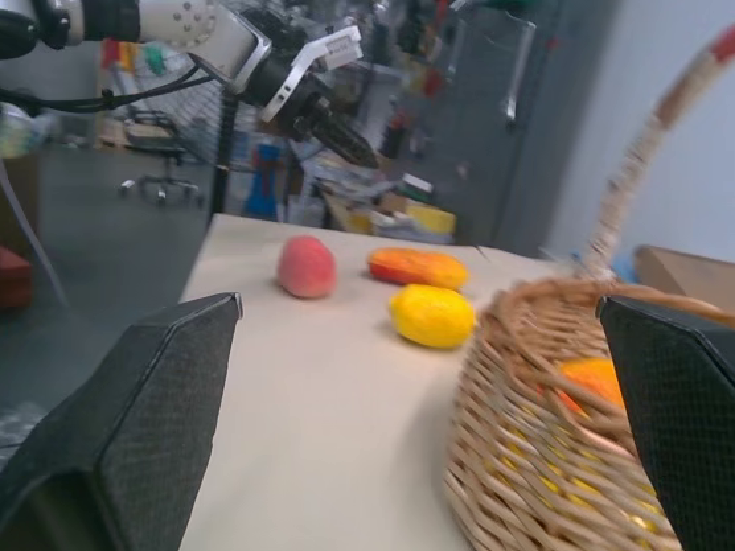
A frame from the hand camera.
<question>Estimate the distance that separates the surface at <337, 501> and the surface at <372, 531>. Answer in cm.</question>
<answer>2.4</answer>
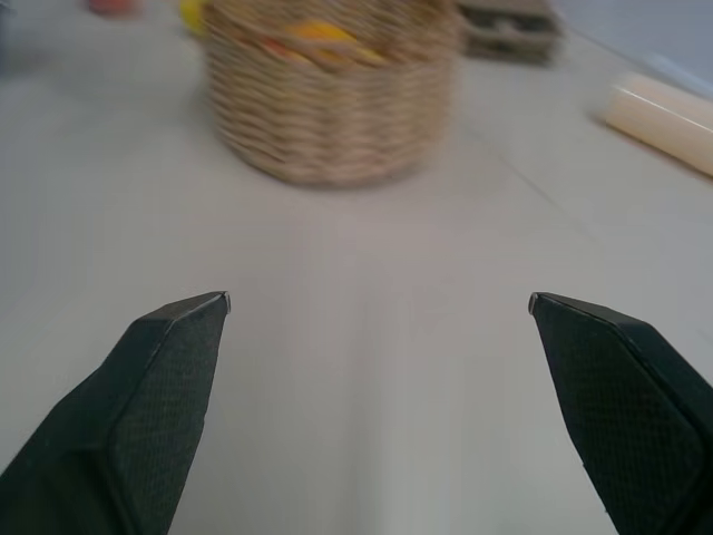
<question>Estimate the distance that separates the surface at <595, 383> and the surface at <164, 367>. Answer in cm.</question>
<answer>7.2</answer>
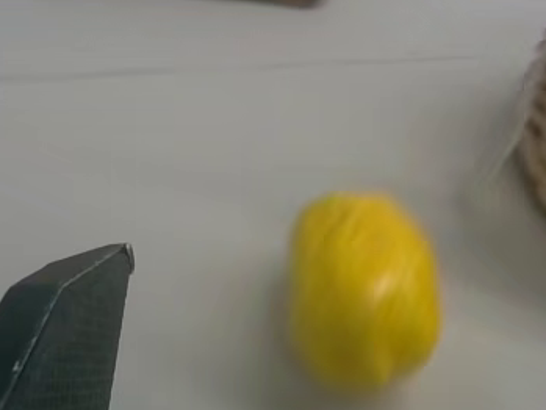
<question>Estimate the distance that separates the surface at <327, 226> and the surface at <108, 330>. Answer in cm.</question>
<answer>11.0</answer>
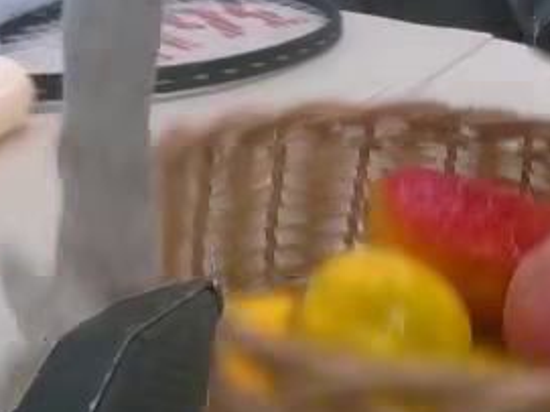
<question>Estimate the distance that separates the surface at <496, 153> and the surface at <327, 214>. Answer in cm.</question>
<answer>6.9</answer>
